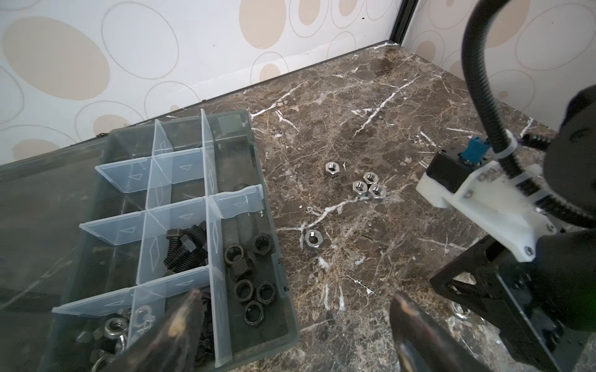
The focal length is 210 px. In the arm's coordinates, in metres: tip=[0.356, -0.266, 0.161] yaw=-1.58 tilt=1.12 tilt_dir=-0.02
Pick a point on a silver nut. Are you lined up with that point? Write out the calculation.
Silver nut: at (358, 186)
Spot straight below the gripper: (292, 326)
Error right in the image ≈ 0.098 m
Error up in the image ≈ 0.170 m
Image right, in the arm's axes = (cos(yaw), sin(yaw)) = (cos(-1.58), sin(-1.58)) = (-0.009, -1.000)
Image up, in the arm's axes = (-sin(yaw), cos(yaw)) = (1.000, -0.009)
Move = error right * image right + error up * image up = 0.098 * (-0.009, -1.000) + 0.170 * (1.000, -0.009) = (0.169, -0.100) m
Target = tip + move = (0.356, -0.266) + (0.169, -0.100) = (0.525, -0.366) m
Distance to move = sqrt(0.169^2 + (-0.100)^2) = 0.196 m
Lined up (within 0.02 m)? 0.196 >= 0.02, so no
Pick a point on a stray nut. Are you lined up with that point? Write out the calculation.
Stray nut: at (377, 192)
Spot straight below the gripper: (292, 326)
Error right in the image ≈ 0.126 m
Error up in the image ≈ 0.160 m
Image right, in the arm's axes = (cos(yaw), sin(yaw)) = (cos(-1.58), sin(-1.58)) = (-0.009, -1.000)
Image up, in the arm's axes = (-sin(yaw), cos(yaw)) = (1.000, -0.009)
Move = error right * image right + error up * image up = 0.126 * (-0.009, -1.000) + 0.160 * (1.000, -0.009) = (0.159, -0.127) m
Target = tip + move = (0.356, -0.266) + (0.159, -0.127) = (0.515, -0.393) m
Distance to move = sqrt(0.159^2 + (-0.127)^2) = 0.203 m
Lined up (within 0.02 m)? 0.203 >= 0.02, so no
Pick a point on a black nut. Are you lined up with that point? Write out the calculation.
Black nut: at (265, 290)
Spot straight below the gripper: (292, 326)
Error right in the image ≈ -0.029 m
Error up in the image ≈ 0.035 m
Image right, in the arm's axes = (cos(yaw), sin(yaw)) = (cos(-1.58), sin(-1.58)) = (-0.009, -1.000)
Image up, in the arm's axes = (-sin(yaw), cos(yaw)) = (1.000, -0.009)
Move = error right * image right + error up * image up = -0.029 * (-0.009, -1.000) + 0.035 * (1.000, -0.009) = (0.035, 0.029) m
Target = tip + move = (0.356, -0.266) + (0.035, 0.029) = (0.391, -0.237) m
Distance to move = sqrt(0.035^2 + 0.029^2) = 0.045 m
Lined up (within 0.02 m)? 0.045 >= 0.02, so no
